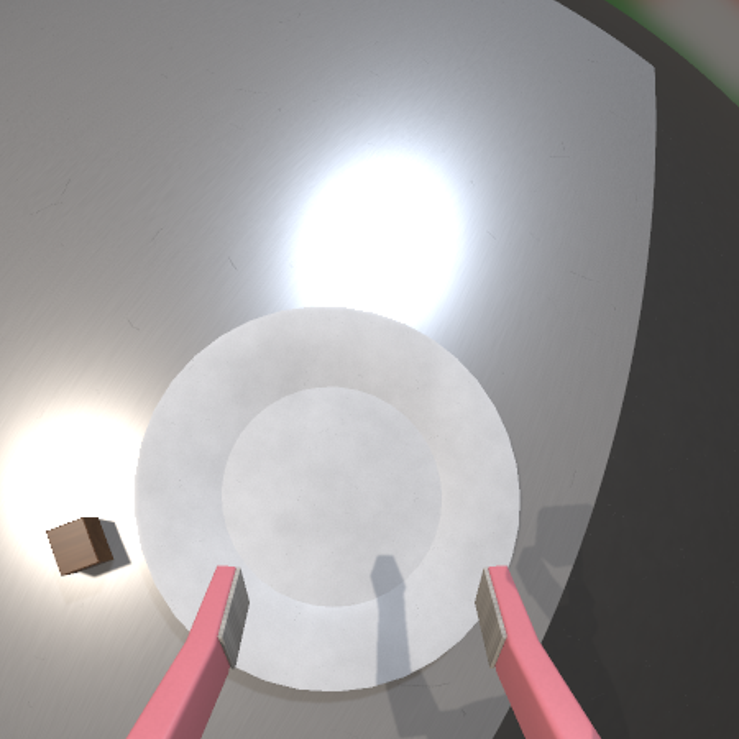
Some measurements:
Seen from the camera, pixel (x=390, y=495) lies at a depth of 0.254m.
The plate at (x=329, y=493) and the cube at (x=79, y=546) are 0.141m apart.
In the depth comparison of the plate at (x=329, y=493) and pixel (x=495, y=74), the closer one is the plate at (x=329, y=493).
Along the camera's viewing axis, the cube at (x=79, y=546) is 0.186m out.
